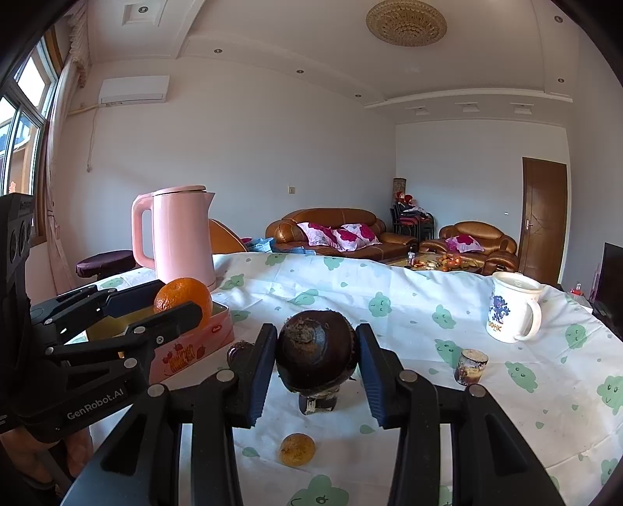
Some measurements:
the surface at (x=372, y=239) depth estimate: 315 centimeters
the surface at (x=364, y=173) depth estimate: 385 centimeters
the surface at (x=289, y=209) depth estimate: 307 centimeters
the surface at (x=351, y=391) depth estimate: 22 centimeters
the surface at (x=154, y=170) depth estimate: 191 centimeters
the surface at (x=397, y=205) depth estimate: 405 centimeters
